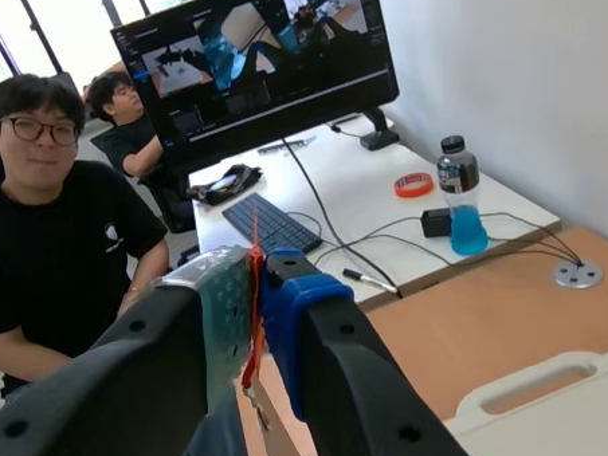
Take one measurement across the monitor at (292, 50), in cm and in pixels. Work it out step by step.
Real size ≈ 59.3 cm
Edges: (143, 103), (381, 19)
Apparent size = √((381 - 143)² + (103 - 19)²) = 252 px
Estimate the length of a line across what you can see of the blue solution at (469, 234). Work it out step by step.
Real size ≈ 9.5 cm
Edges: (469, 205), (469, 255)
Apparent size = 255 - 205 = 50 px
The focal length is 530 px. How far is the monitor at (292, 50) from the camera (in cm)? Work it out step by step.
Distance from the camera = focal length · real size / apparent size = 530 · 59.3 / 252 = 124.7 cm
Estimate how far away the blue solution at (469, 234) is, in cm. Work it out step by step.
Distance from the camera = focal length · real size / apparent size = 530 · 9.5 / 50 = 100.7 cm
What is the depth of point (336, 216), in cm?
124.9
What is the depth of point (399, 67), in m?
1.508
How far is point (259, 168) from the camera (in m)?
1.613
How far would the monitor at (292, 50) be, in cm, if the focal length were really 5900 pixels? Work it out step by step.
Distance from the camera = focal length · real size / apparent size = 5900 · 59.3 / 252 = 1388.4 cm
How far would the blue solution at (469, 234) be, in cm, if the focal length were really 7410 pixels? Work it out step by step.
Distance from the camera = focal length · real size / apparent size = 7410 · 9.5 / 50 = 1407.9 cm
